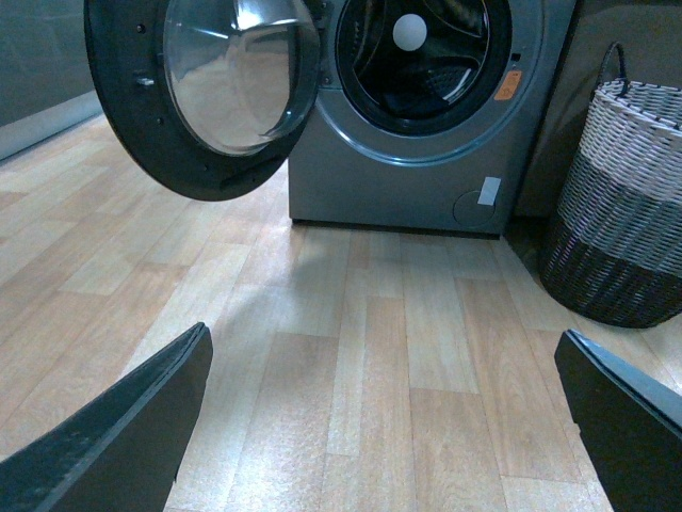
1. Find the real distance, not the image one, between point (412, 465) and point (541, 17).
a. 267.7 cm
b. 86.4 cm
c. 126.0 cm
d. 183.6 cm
b.
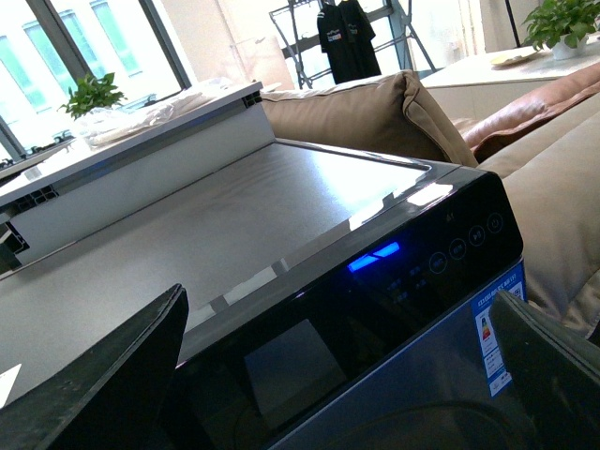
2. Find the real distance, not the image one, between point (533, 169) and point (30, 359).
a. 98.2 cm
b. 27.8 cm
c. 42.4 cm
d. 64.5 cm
d.
